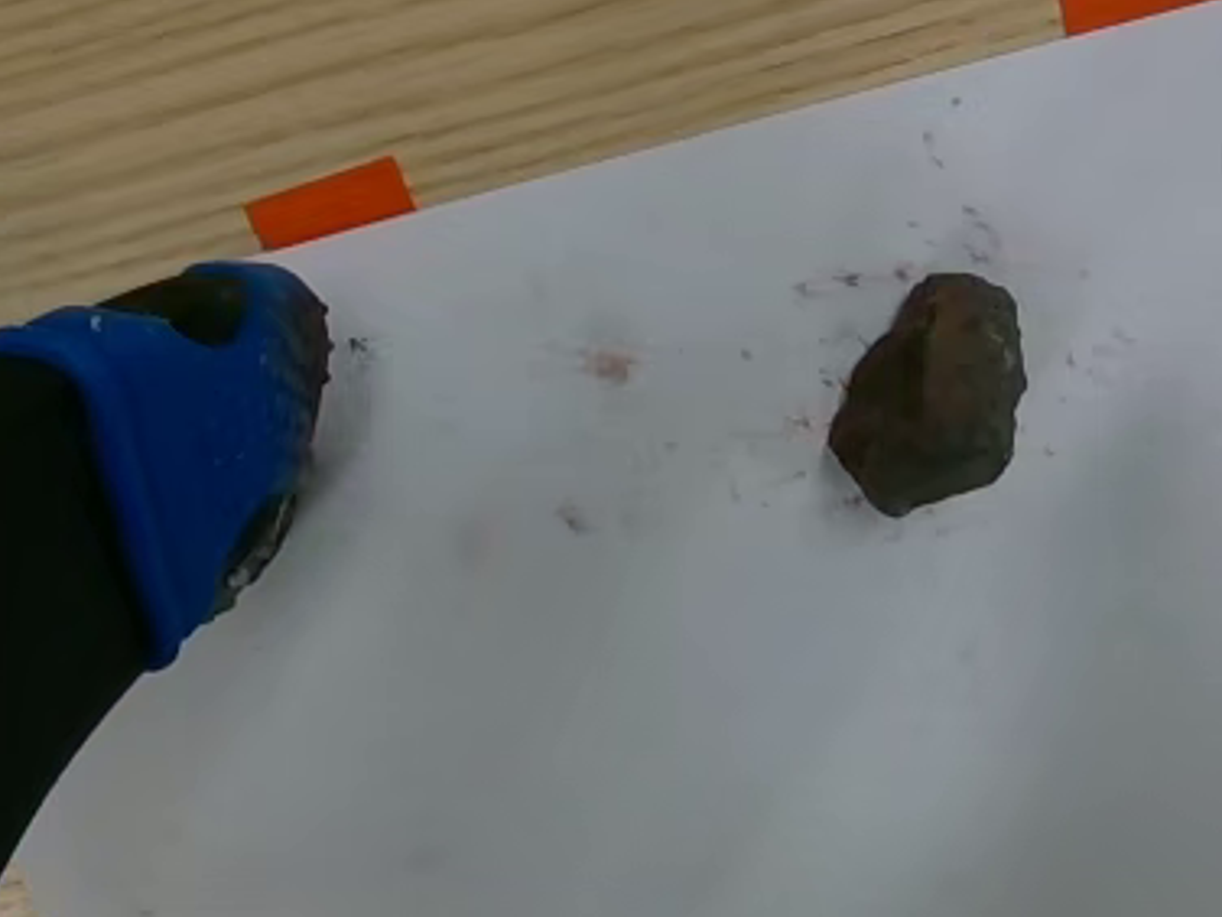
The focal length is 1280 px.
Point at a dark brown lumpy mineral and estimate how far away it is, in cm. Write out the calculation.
Location: (924, 424)
Edge pixels: (874, 502), (1011, 297)
Apparent size = sqrt((1011 - 874)^2 + (502 - 297)^2) = 247 px
Physical size: about 3.0 cm
Depth = focal length * physical size / apparent size = 1280 * 3.0 / 247 = 15.5 cm
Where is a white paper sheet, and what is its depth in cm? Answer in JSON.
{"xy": [606, 749], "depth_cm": 17.4}
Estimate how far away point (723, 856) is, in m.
0.178
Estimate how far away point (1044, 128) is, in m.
0.156
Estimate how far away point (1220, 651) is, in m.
0.172
